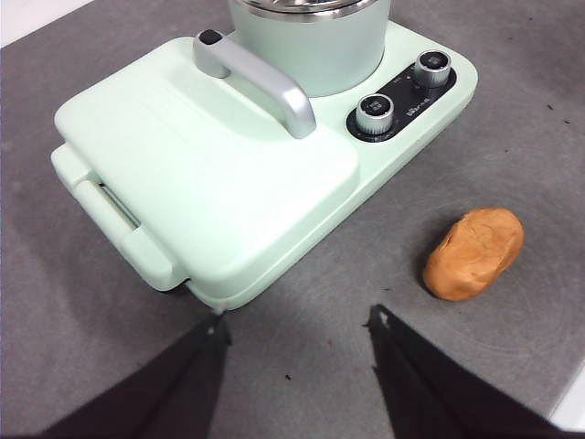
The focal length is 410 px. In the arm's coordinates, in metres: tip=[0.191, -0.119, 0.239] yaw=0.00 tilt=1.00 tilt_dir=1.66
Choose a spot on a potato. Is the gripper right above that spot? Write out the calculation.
Potato: at (482, 242)
Spot straight below the gripper: below the image
Gap right in the image ~ 0.121 m
Gap up in the image ~ 0.131 m
Image right, in the arm's axes = (cos(yaw), sin(yaw)) = (cos(0.00), sin(0.00)) = (1.000, 0.000)
Image up, in the arm's axes = (-sin(yaw), cos(yaw)) = (0.000, 1.000)
Move = gap right * image right + gap up * image up = 0.121 * (1.000, 0.000) + 0.131 * (0.000, 1.000) = (0.121, 0.131) m
Goal = tip + move = (0.191, -0.119) + (0.121, 0.131) = (0.312, 0.012) m
Distance to move = sqrt(0.121**2 + 0.131**2) = 0.178 m
Lined up (within 0.02 m)? 0.178 >= 0.02, so no
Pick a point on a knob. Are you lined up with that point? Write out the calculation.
Knob: at (375, 112)
Spot straight below the gripper: below the image
Gap right in the image ~ 0.050 m
Gap up in the image ~ 0.248 m
Image right, in the arm's axes = (cos(yaw), sin(yaw)) = (cos(0.00), sin(0.00)) = (1.000, 0.000)
Image up, in the arm's axes = (-sin(yaw), cos(yaw)) = (0.000, 1.000)
Move = gap right * image right + gap up * image up = 0.050 * (1.000, 0.000) + 0.248 * (0.000, 1.000) = (0.050, 0.248) m
Goal = tip + move = (0.191, -0.119) + (0.050, 0.248) = (0.241, 0.129) m
Distance to move = sqrt(0.050**2 + 0.248**2) = 0.253 m
Lined up (within 0.02 m)? 0.253 >= 0.02, so no
